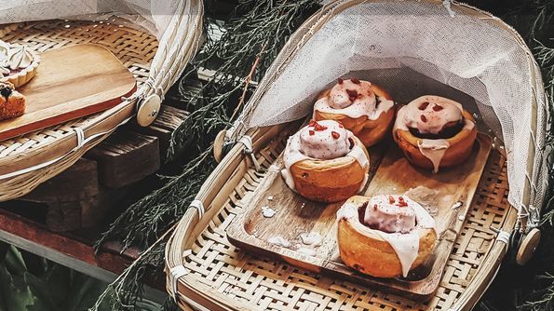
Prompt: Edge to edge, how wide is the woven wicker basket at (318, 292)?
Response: 0.37 m

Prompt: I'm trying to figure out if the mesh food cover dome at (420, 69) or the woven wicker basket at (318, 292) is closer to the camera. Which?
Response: the woven wicker basket

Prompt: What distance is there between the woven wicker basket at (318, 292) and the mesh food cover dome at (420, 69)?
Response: 0.32 m

